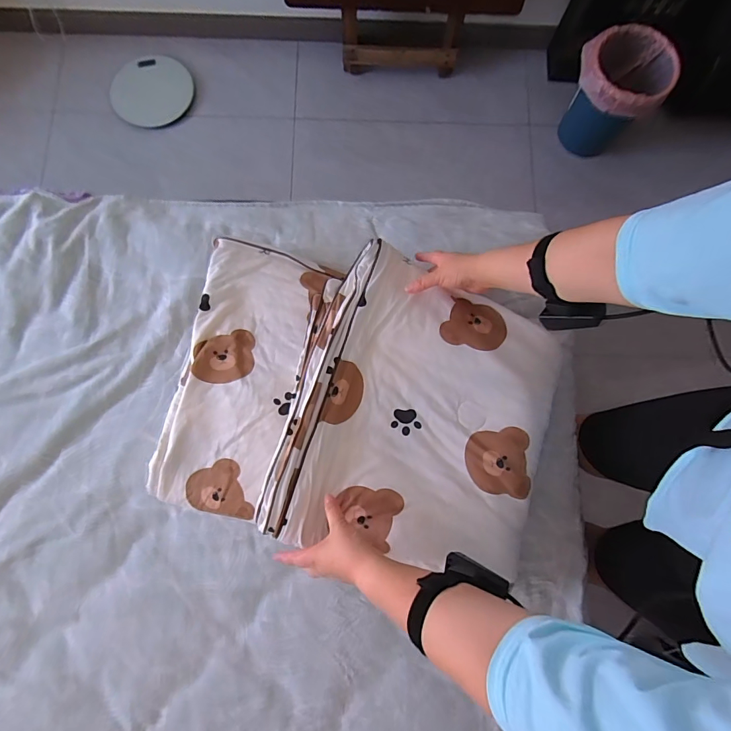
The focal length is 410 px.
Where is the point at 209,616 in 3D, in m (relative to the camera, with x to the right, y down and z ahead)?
(-0.258, 0.415, 0.679)

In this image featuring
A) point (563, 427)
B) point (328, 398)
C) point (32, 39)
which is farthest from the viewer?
point (32, 39)

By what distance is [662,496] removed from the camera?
21.06 inches

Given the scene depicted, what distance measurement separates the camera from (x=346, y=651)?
668 millimetres

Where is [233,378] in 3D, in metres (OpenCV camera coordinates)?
(-0.218, 0.021, 0.685)

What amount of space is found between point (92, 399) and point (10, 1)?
1699 mm

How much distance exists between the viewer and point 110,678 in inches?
25.90

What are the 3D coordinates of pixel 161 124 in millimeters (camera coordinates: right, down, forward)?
(-713, -841, 1455)

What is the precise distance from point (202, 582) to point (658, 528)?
681 mm

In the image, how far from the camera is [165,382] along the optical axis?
0.74m

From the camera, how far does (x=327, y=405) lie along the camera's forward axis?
24.02 inches

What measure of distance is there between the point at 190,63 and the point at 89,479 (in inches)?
59.64

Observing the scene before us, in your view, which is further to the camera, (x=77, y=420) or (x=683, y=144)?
(x=683, y=144)

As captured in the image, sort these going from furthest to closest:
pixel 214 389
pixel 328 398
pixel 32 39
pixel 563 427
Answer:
pixel 32 39, pixel 563 427, pixel 214 389, pixel 328 398

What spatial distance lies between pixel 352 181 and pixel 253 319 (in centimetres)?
105.0

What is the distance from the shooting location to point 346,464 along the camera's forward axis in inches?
23.87

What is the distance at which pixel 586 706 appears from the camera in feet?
0.82

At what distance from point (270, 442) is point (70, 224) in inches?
22.69

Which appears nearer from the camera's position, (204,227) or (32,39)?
(204,227)

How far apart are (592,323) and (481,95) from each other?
1366 mm

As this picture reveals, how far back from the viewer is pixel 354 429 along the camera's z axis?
2.030 feet

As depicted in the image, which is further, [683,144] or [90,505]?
[683,144]

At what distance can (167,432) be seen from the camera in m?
0.68
